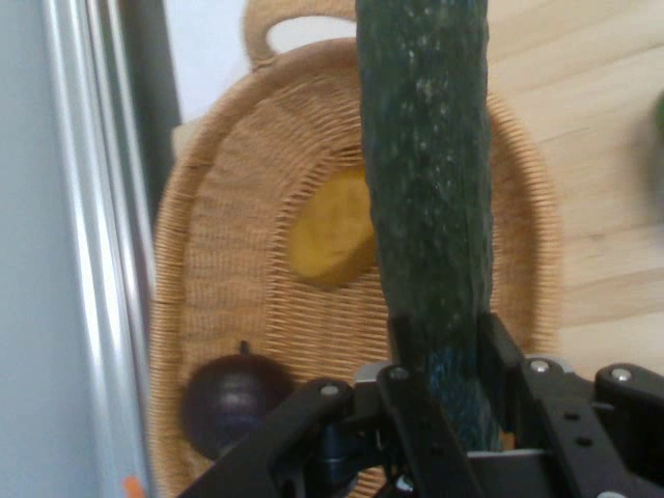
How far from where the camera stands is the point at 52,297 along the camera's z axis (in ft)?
1.951

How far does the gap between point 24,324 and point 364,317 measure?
12.96 inches

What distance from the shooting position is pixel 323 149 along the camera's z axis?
0.436 metres

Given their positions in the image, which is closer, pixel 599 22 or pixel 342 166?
pixel 599 22

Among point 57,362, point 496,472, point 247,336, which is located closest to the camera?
point 496,472

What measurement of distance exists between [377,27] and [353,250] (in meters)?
0.218

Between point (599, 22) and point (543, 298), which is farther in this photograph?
point (599, 22)

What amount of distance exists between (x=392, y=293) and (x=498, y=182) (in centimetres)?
22.0

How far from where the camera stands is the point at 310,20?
444 mm

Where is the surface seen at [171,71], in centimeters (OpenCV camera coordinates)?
(-13.7, -15.1, 53.6)

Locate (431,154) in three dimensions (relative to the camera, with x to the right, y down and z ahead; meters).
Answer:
(0.025, -0.024, 0.161)

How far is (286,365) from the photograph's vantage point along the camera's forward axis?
1.480ft

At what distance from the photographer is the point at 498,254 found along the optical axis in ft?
1.244

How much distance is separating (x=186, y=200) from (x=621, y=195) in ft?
0.887

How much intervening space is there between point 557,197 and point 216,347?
254 millimetres

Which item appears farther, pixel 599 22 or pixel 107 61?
pixel 107 61

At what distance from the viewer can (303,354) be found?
1.478ft

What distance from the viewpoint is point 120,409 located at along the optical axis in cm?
57.8

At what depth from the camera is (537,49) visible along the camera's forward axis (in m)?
0.375

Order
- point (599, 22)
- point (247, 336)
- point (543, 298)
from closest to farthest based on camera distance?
point (543, 298)
point (599, 22)
point (247, 336)

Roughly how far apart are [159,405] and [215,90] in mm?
247

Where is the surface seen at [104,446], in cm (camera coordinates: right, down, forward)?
(-20.8, 18.1, 57.6)

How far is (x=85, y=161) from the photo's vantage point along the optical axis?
0.637m
